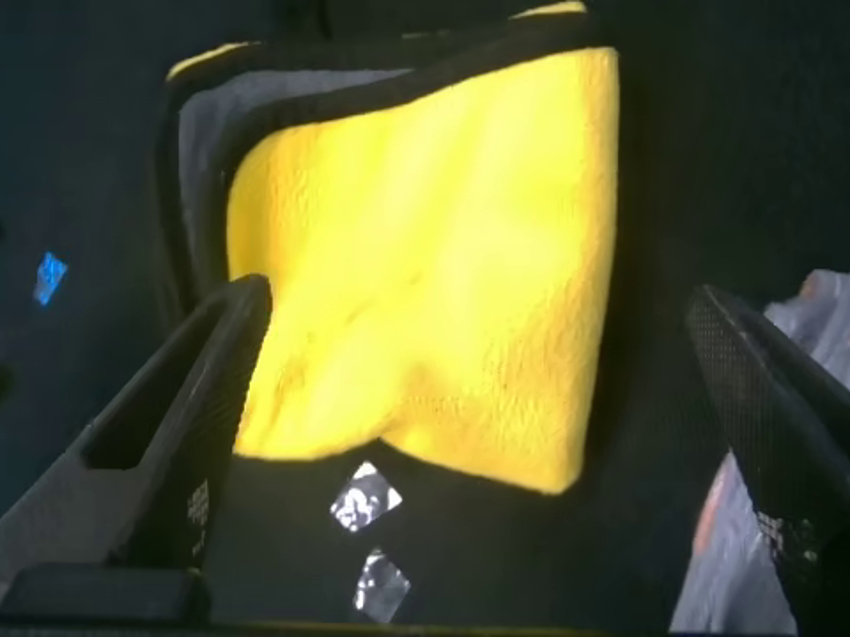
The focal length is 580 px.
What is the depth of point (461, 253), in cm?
18.1
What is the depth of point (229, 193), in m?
0.191
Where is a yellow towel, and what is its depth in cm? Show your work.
Position in the image: (434, 266)
Endpoints: (422, 98), (422, 459)
Size in pixels = 459 - 98 = 361 px
True size: about 11.9 cm
Depth = focal length * true size / size in pixels = 580 * 11.9 / 361 = 19.1 cm
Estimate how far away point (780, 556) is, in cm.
9.1
